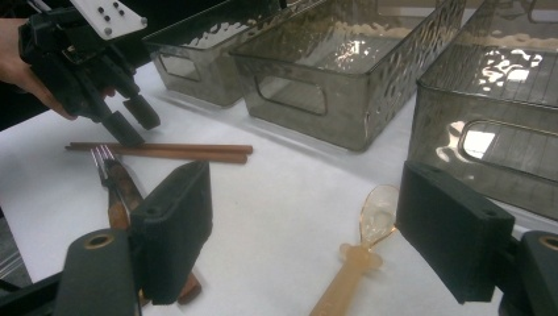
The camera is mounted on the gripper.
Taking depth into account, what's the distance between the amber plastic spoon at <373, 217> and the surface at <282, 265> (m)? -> approx. 0.073 m
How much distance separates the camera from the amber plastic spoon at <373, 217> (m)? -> approx. 0.207 m
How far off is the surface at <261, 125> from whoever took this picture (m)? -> approx. 0.320 m
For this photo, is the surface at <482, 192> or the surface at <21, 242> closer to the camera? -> the surface at <482, 192>
